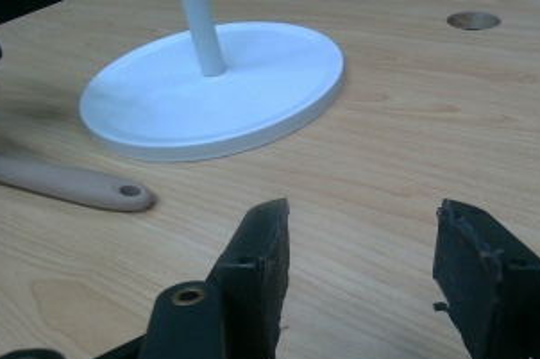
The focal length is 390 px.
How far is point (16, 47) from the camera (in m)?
0.426
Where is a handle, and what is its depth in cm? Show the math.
Position in the image: (102, 192)
Opposite edges: (60, 197), (66, 167)
Apparent size = √((66 − 60)² + (197 − 167)²) = 31 px
Real size ≈ 1.8 cm
Depth = focal length × real size / apparent size = 390 × 1.8 / 31 = 22.6 cm
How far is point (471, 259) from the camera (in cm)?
8.3
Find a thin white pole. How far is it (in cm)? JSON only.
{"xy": [213, 63], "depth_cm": 30.6}
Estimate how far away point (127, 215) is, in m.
0.220
